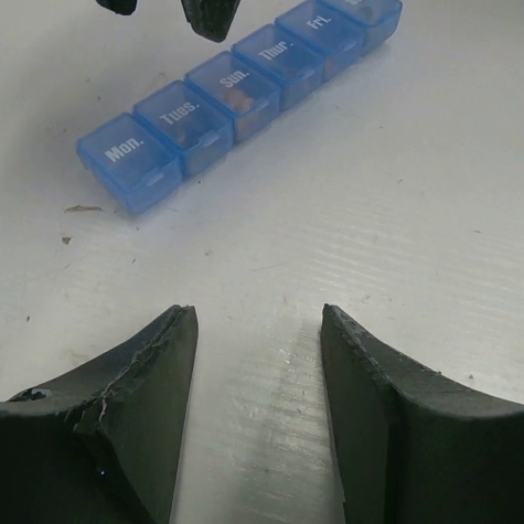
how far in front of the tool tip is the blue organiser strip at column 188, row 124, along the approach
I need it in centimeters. 7.7
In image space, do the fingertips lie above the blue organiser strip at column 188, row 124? no
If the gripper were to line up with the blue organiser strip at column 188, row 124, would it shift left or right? left
